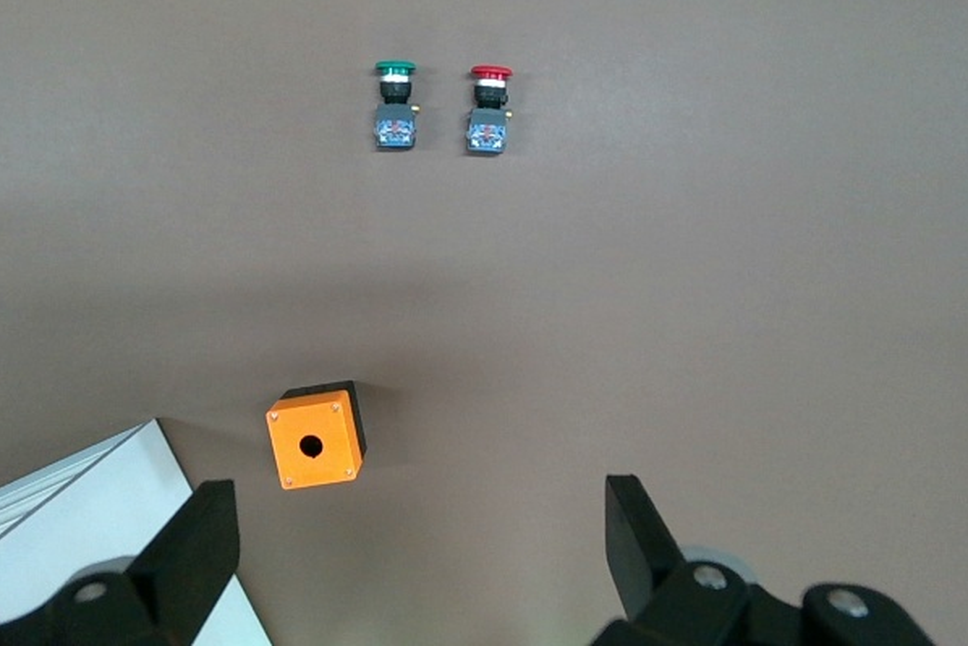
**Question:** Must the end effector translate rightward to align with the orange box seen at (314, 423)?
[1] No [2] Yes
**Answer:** 1

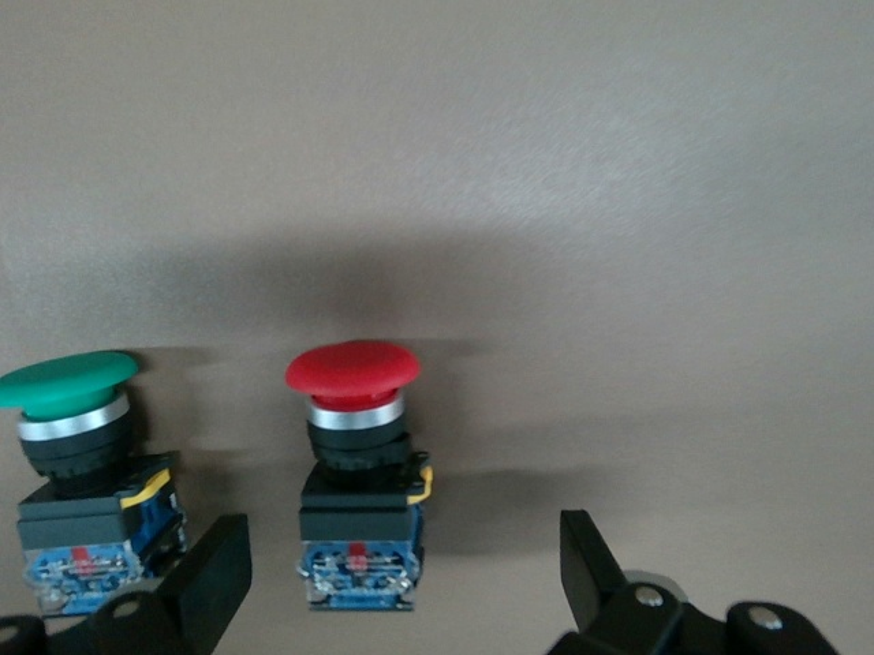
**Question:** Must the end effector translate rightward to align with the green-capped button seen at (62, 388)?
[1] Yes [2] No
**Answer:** 2

